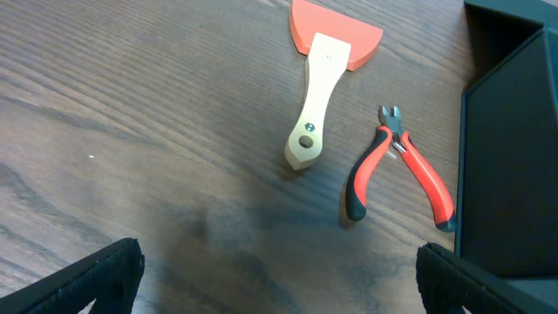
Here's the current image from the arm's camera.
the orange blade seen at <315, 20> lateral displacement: right 3.2 cm
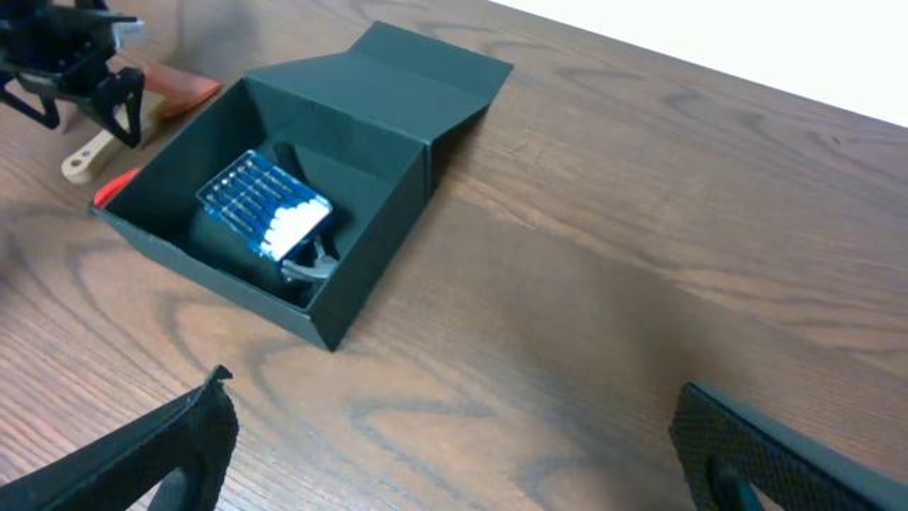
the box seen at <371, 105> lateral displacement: left 7.8 cm
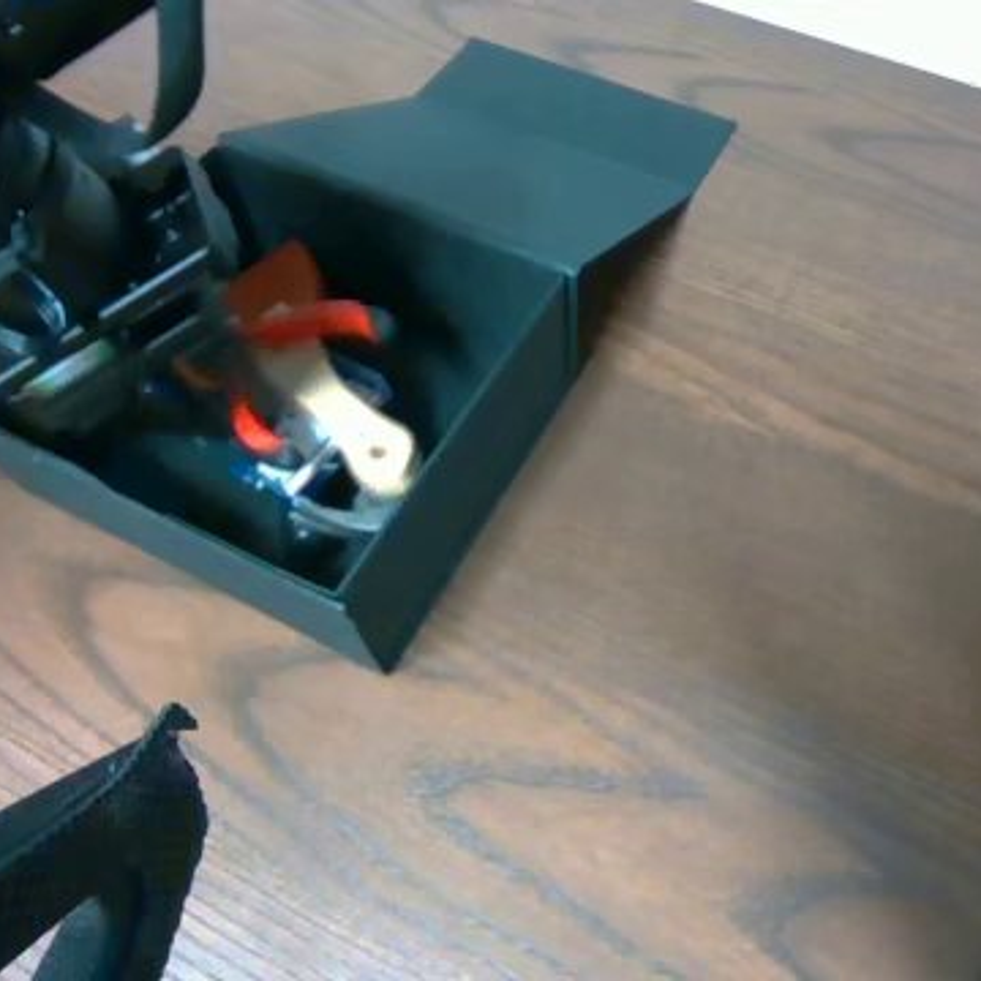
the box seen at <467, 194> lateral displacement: left 7.7 cm
